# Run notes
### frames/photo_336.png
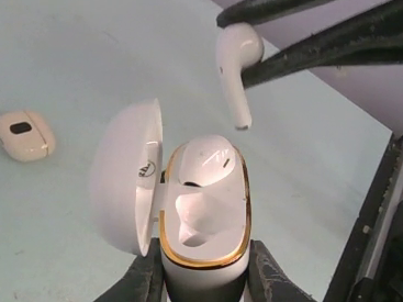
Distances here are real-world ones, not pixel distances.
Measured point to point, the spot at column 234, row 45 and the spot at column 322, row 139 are 54.1 cm apart.
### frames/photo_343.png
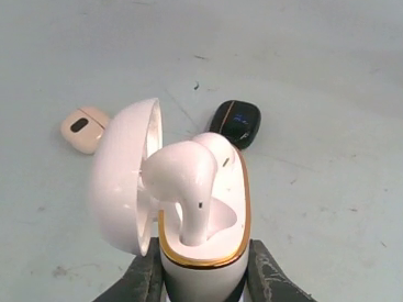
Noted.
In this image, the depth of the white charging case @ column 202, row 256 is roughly 10.7 cm.
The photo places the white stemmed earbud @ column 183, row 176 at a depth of 10.6 cm.
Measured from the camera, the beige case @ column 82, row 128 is 46.3 cm away.
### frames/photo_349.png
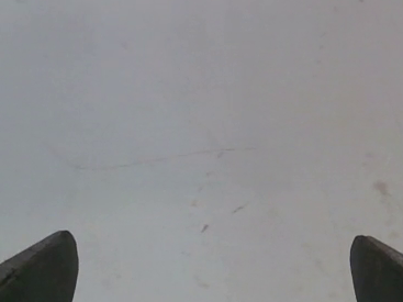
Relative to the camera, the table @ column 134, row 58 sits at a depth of 41.4 cm.
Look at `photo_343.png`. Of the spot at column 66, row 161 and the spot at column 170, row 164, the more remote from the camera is the spot at column 66, row 161.
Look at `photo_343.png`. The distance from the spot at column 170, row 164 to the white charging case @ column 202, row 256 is 2.2 cm.
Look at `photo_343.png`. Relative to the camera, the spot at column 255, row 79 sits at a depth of 51.2 cm.
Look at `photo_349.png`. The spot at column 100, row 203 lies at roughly 36.3 cm from the camera.
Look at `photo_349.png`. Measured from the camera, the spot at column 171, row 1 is 43.9 cm away.
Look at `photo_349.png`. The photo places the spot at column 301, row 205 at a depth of 37.6 cm.
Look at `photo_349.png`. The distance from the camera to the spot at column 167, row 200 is 36.9 cm.
